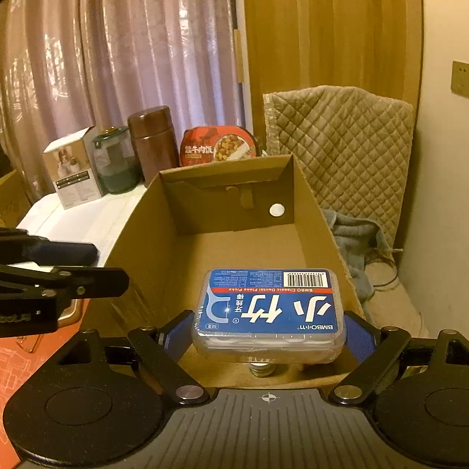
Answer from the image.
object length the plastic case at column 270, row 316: 70 millimetres
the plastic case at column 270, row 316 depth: 123 millimetres
